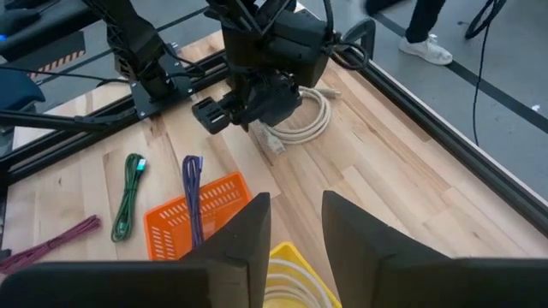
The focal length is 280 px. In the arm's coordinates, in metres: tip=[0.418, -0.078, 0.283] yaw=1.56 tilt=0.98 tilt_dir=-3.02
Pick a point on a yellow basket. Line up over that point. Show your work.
Yellow basket: pixel (286, 252)
Spot straight below the gripper: (327, 303)
Offset right in the picture ≈ -0.042 m
Offset up in the picture ≈ 0.051 m
Picture right, in the arm's axes = (cos(yaw), sin(yaw)) = (cos(1.56), sin(1.56)) = (0.011, 1.000)
Picture up, in the arm's axes = (-sin(yaw), cos(yaw)) = (-1.000, 0.011)
Move = offset right × picture right + offset up × picture up = -0.042 × (0.011, 1.000) + 0.051 × (-1.000, 0.011) = (-0.051, -0.041) m
Target = tip + move = (0.418, -0.078) + (-0.051, -0.041) = (0.367, -0.119) m
Length of the move = √((-0.051)² + (-0.041)²) = 0.065 m
Lined up before moving (within 0.02 m)? 0.065 ≥ 0.02, so no
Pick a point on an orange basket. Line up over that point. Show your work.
Orange basket: pixel (225, 195)
Spot straight below the gripper: (327, 303)
Offset right in the picture ≈ -0.138 m
Offset up in the picture ≈ 0.149 m
Picture right, in the arm's axes = (cos(yaw), sin(yaw)) = (cos(1.56), sin(1.56)) = (0.011, 1.000)
Picture up, in the arm's axes = (-sin(yaw), cos(yaw)) = (-1.000, 0.011)
Move = offset right × picture right + offset up × picture up = -0.138 × (0.011, 1.000) + 0.149 × (-1.000, 0.011) = (-0.151, -0.136) m
Target = tip + move = (0.418, -0.078) + (-0.151, -0.136) = (0.267, -0.214) m
Length of the move = √((-0.151)² + (-0.136)²) = 0.203 m
Lined up before moving (within 0.02 m)? 0.203 ≥ 0.02, so no
